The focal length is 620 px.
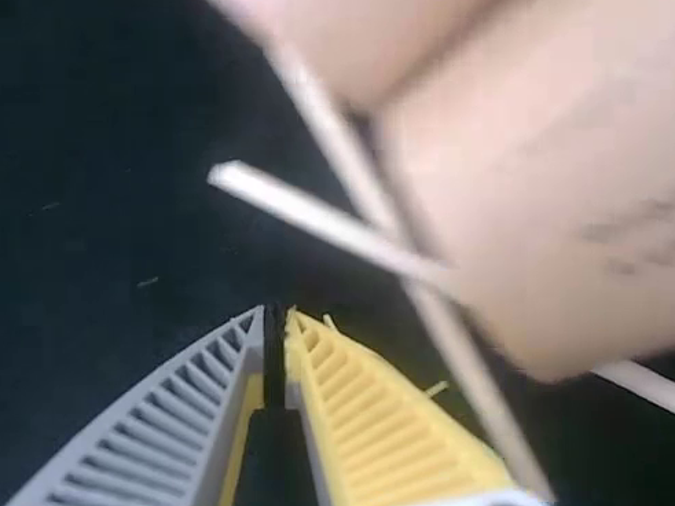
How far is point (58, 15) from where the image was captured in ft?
0.478

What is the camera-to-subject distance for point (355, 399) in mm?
102

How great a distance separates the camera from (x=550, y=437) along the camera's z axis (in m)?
0.141

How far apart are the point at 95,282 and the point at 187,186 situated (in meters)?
0.031

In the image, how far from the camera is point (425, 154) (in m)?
0.100

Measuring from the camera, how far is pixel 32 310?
0.479 ft

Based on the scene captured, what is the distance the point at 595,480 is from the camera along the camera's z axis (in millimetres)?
140

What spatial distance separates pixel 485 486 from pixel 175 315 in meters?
0.085

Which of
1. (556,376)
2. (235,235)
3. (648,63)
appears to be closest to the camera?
(648,63)

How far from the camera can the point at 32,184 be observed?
0.144m

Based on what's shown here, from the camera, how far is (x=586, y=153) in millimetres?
88

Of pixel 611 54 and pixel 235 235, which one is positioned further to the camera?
pixel 235 235

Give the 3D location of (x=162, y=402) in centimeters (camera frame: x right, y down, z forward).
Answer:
(-2.8, 2.4, 10.0)

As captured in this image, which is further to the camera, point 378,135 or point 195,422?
point 378,135

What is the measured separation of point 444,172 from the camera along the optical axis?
98 millimetres

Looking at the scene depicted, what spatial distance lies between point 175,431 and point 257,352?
0.089ft

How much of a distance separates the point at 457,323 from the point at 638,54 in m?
0.074

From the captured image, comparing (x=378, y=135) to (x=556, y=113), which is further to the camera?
(x=378, y=135)

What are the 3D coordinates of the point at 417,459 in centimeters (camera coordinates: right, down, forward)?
(1.1, 2.9, 8.9)

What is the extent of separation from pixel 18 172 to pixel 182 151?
0.039m

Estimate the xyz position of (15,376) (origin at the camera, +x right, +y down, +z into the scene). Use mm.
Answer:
(-74, 28, 146)

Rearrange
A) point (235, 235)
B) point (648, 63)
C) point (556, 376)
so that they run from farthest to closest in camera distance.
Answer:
point (235, 235)
point (556, 376)
point (648, 63)

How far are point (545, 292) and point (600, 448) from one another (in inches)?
2.46
